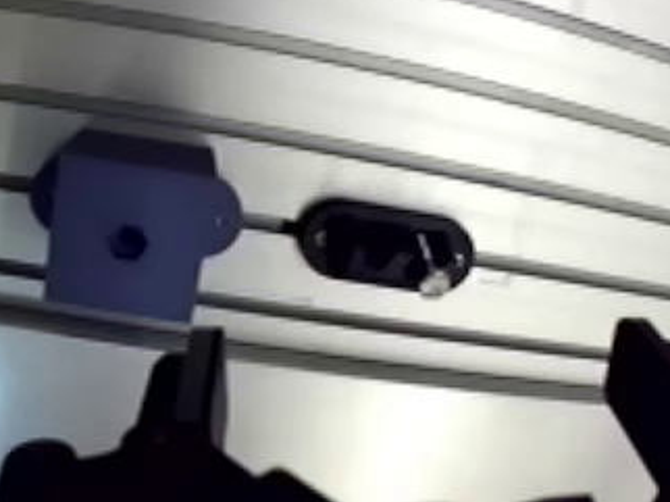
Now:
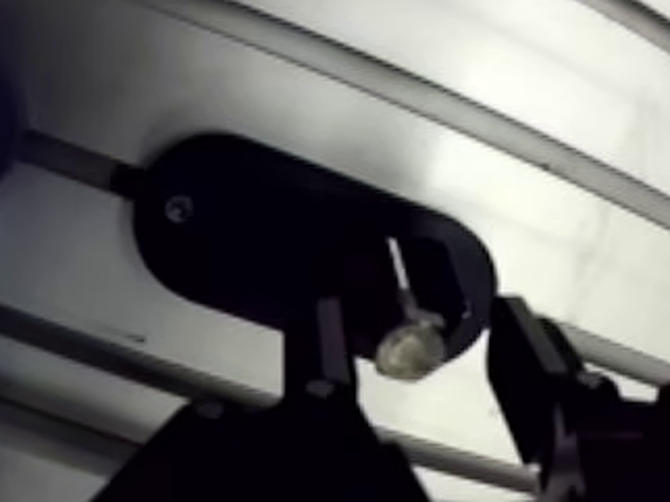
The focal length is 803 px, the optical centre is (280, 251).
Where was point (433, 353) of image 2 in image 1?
[445, 285]
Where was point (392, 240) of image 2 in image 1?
[420, 235]
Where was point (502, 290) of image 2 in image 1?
[477, 249]
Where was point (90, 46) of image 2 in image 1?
[266, 169]
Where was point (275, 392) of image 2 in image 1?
[376, 313]
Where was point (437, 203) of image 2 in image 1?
[438, 211]
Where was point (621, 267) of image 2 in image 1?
[539, 224]
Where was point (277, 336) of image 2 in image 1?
[373, 286]
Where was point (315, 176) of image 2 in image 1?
[379, 211]
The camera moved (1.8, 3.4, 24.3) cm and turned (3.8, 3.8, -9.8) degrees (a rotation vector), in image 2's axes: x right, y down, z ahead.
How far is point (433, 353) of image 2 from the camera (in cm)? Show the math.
In image 1: (445, 285)
Lens distortion: small
Corrected for the turn = (445, 285) rotated by (-3.8, -3.8, 9.8) degrees = (379, 361)
Shift in x = 379 - 433 = -54 px
Pixels from centre = 379 - 280 = 99 px
Depth = (focal length * move right - pixels from centre * move ahead) / shift = (803 * 1.8 - 99 * 24.3) / (-54) = (1445.4 - 2405.7) / (-54) = -960.3 / (-54) = 17.8 cm
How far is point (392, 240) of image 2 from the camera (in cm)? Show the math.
In image 1: (420, 235)
Lens distortion: small
Corrected for the turn = (420, 235) rotated by (-3.8, -3.8, 9.8) degrees = (362, 307)
Shift in y = 307 - 240 = 67 px
Pixels from centre = 307 - 251 = 56 px
Depth = (focal length * move down - pixels from centre * move ahead) / shift = (803 * 3.4 - 56 * 24.3) / 67 = (2730.2 - 1360.8) / 67 = 1369.4 / 67 = 20.4 cm
